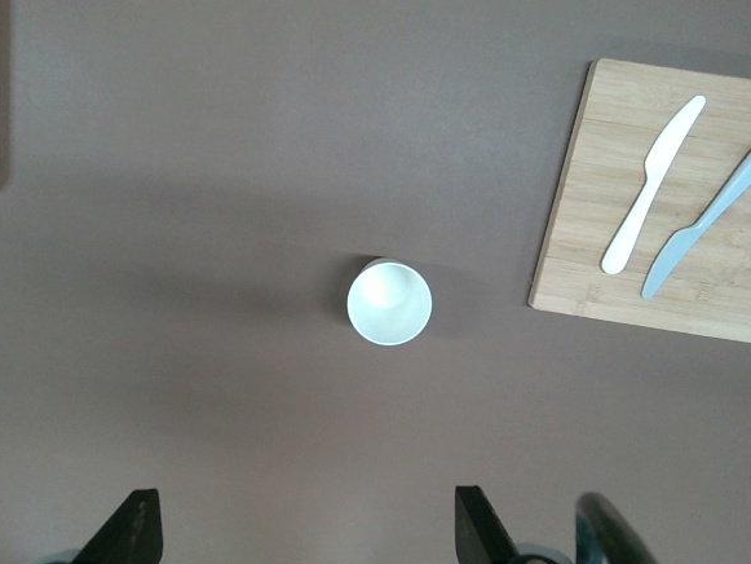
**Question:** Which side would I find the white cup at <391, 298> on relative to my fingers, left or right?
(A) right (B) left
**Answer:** (A) right

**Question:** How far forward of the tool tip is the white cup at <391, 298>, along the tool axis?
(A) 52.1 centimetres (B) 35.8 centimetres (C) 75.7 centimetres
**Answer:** (B) 35.8 centimetres

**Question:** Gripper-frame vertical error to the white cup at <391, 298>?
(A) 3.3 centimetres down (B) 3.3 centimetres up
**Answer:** (B) 3.3 centimetres up

